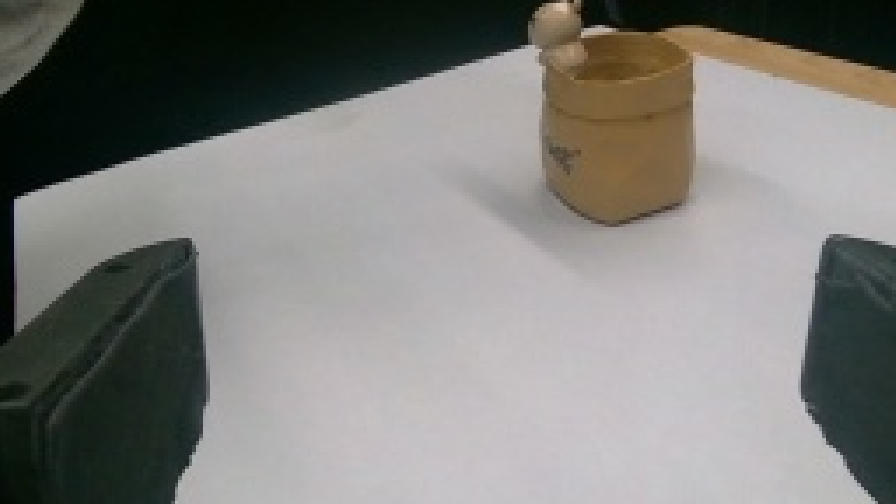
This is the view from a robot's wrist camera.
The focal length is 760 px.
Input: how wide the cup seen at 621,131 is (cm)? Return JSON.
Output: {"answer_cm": 7.2}
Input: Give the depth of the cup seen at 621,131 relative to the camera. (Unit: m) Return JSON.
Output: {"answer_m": 0.361}
